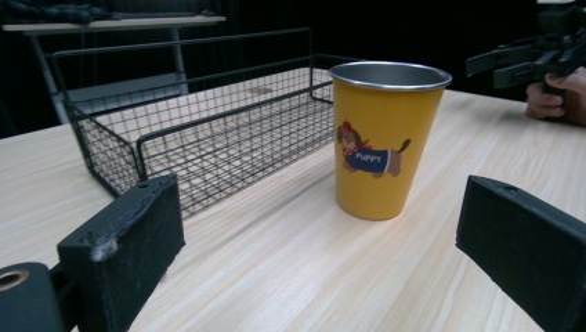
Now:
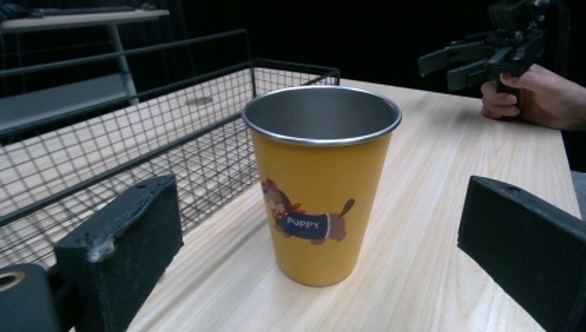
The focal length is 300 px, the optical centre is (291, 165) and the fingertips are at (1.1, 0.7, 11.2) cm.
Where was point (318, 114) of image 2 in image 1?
[386, 75]
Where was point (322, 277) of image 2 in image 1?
[375, 212]
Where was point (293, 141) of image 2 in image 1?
[369, 86]
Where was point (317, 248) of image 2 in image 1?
[375, 182]
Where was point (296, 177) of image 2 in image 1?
[369, 116]
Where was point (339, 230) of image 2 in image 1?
[396, 165]
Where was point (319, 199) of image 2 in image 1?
[384, 136]
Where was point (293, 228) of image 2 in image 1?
[360, 163]
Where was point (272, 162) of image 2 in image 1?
[350, 106]
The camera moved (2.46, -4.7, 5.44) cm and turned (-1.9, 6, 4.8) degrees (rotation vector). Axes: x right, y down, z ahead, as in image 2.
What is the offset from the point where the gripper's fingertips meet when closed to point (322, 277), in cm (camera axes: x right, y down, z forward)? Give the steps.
In image 1: (375, 212)
Lens distortion: small
With the camera's turn undone = (375, 212) rotated by (1.9, -6, -4.8) degrees = (345, 195)
Parallax in y = 195 − 277 = -82 px
Pixels from centre = 195 − 165 = 30 px
Depth = (focal length × move down − pixels from centre × move ahead) / parallax = (300 × (-4.7) − 30 × 5.44) / (-82) = (-1410 − 163.2) / (-82) = -1573.2 / (-82) = 19.2 cm
Right of the camera = (x − centre x) × depth / focal length = (322 − 291) × 19.2 / 300 = 2.0 cm
Down from the camera = (y − centre y) × depth / focal length = (277 − 165) × 19.2 / 300 = 7.2 cm
From the fingertips = (right, down, depth) − fingertips = (2.0, 7.2, 19.2) − (1.1, 0.7, 11.2) = (0.9, 6.5, 8.0) cm
Would closing now pinch that exact spot? no
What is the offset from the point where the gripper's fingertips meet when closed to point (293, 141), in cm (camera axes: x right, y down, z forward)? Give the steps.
In image 1: (369, 86)
Lens distortion: small
With the camera's turn undone = (369, 86) rotated by (1.9, -6, -4.8) degrees = (330, 72)
Parallax in y = 72 − 141 = -69 px
Pixels from centre = 72 − 165 = -93 px
Depth = (focal length × move down − pixels from centre × move ahead) / parallax = (300 × (-4.7) − (-93) × 5.44) / (-69) = (-1410 − (-505.92)) / (-69) = -904.08 / (-69) = 13.1 cm
Right of the camera = (x − centre x) × depth / focal length = (293 − 291) × 13.1 / 300 = 0.1 cm
Down from the camera = (y − centre y) × depth / focal length = (141 − 165) × 13.1 / 300 = -1.0 cm
From the fingertips = (right, down, depth) − fingertips = (0.1, -1.0, 13.1) − (1.1, 0.7, 11.2) = (-1.0, -1.7, 1.9) cm
Would closing now pinch that exact spot? no
